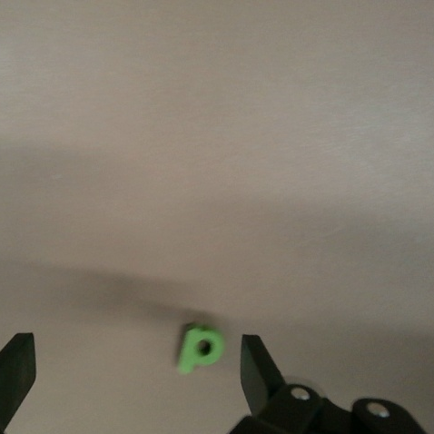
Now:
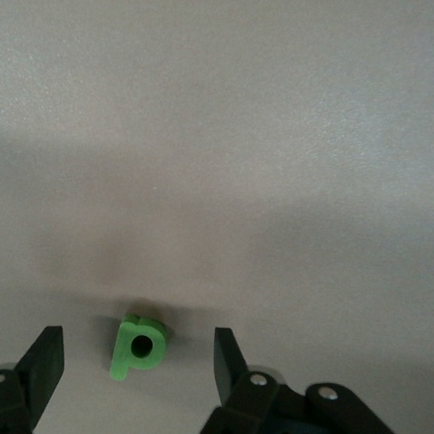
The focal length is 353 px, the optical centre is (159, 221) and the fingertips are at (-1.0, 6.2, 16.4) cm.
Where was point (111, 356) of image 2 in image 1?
[177, 356]
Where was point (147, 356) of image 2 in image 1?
[208, 354]
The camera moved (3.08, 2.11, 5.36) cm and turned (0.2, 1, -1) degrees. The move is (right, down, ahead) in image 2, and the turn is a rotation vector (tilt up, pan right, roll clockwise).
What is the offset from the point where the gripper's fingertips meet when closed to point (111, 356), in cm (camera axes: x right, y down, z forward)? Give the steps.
Same point in image 1: (177, 356)
Lens distortion: small
With the camera's turn undone = (177, 356) rotated by (-0.2, -1, 1) degrees = (168, 358)
Shift in x = 168 - 111 = 57 px
Pixels from centre = 168 - 159 = 9 px
Depth = (focal length · move right - pixels from centre · move ahead) / shift = (353 · 3.08 - 9 · 5.36) / 57 = (1087.24 - 48.24) / 57 = 1039 / 57 = 18.2 cm
Right of the camera = (x - centre x) · depth / focal length = (111 - 159) · 18.2 / 353 = -2.5 cm
Down from the camera = (y - centre y) · depth / focal length = (356 - 221) · 18.2 / 353 = 7.0 cm
From the fingertips = (right, down, depth) - fingertips = (-2.5, 7.0, 18.2) - (-1.0, 6.2, 16.4) = (-1.5, 0.8, 1.8) cm
If I closed now, would that point be between the fingertips? no
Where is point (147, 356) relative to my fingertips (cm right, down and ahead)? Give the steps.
Same point in image 1: (208, 354)
Lens distortion: small
With the camera's turn undone = (208, 354) rotated by (-0.2, -1, 1) degrees = (199, 356)
Shift in x = 199 - 147 = 52 px
Pixels from centre = 199 - 159 = 40 px
Depth = (focal length · move right - pixels from centre · move ahead) / shift = (353 · 3.08 - 40 · 5.36) / 52 = (1087.24 - 214.4) / 52 = 872.84 / 52 = 16.8 cm
Right of the camera = (x - centre x) · depth / focal length = (147 - 159) · 16.8 / 353 = -0.6 cm
Down from the camera = (y - centre y) · depth / focal length = (356 - 221) · 16.8 / 353 = 6.4 cm
From the fingertips = (right, down, depth) - fingertips = (-0.6, 6.4, 16.8) - (-1.0, 6.2, 16.4) = (0.4, 0.2, 0.4) cm
If I closed now, would that point be between the fingertips? yes
